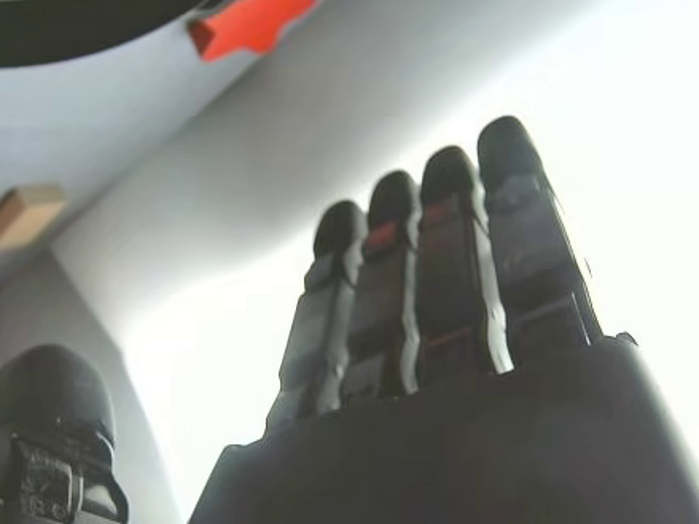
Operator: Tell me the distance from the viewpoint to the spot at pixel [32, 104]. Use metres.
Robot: 0.220 m.
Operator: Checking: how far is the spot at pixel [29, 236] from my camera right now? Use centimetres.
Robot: 31.1 cm.
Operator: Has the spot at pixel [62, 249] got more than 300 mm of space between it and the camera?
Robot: Yes.
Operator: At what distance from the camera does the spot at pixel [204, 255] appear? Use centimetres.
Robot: 33.7 cm.
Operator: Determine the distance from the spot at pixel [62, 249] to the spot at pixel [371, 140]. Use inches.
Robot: 9.5 in.
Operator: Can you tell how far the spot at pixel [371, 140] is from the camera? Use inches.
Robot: 11.3 in.
